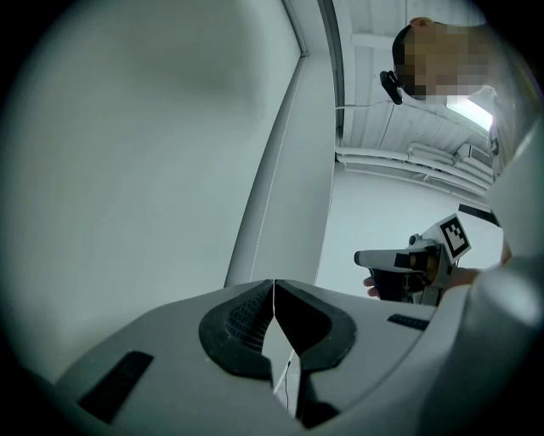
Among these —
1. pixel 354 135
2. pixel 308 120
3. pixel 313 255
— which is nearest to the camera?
pixel 313 255

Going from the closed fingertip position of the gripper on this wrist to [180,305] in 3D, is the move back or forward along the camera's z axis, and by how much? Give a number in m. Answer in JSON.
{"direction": "back", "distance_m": 0.052}

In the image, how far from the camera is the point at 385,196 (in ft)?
4.945

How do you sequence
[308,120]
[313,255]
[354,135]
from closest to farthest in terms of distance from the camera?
1. [313,255]
2. [308,120]
3. [354,135]

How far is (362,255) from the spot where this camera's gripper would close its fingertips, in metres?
0.139

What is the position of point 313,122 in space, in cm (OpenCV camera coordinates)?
(13.4, -30.9, 35.0)

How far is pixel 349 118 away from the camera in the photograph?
1.201 metres

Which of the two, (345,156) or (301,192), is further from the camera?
(345,156)

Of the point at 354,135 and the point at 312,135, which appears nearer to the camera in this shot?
the point at 312,135

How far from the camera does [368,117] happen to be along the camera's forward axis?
112.4 cm

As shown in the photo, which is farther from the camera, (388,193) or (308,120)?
(388,193)

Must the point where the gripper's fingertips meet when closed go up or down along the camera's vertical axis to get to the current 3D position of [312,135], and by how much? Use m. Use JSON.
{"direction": "up", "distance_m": 0.297}

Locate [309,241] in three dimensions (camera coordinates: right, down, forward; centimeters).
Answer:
(8.2, 5.1, 26.9)

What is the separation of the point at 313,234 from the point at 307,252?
4.1 centimetres

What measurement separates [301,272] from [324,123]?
17.20 inches

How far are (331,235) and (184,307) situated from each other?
1.883 metres

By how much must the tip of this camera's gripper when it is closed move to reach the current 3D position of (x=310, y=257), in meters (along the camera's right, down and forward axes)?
(0.074, 0.031, 0.148)

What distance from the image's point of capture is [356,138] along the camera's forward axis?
1.508m

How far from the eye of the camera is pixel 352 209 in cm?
169.1

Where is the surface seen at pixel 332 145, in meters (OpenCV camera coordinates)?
(0.168, -0.201, 0.310)

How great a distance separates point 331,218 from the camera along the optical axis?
177.3cm

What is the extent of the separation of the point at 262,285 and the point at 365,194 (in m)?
2.128

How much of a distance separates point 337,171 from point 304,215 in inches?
81.61

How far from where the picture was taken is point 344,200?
69.64 inches

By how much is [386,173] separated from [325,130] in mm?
1939

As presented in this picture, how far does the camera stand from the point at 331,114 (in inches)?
13.31

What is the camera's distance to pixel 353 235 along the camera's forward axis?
1.599 meters
